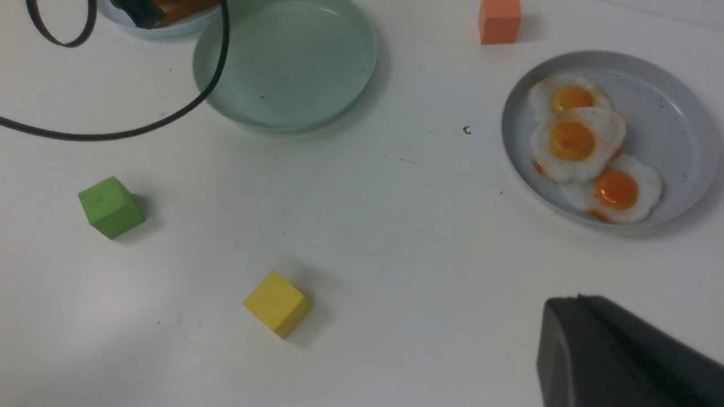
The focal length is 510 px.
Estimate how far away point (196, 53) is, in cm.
52.7
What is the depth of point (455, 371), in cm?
40.0
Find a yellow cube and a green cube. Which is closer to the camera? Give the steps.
Yellow cube: at (278, 302), depth ≈ 39.7 cm
Green cube: at (111, 207), depth ≈ 43.9 cm
Compare the depths: 39.7 < 43.9
Answer: yellow cube
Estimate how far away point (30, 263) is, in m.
0.459
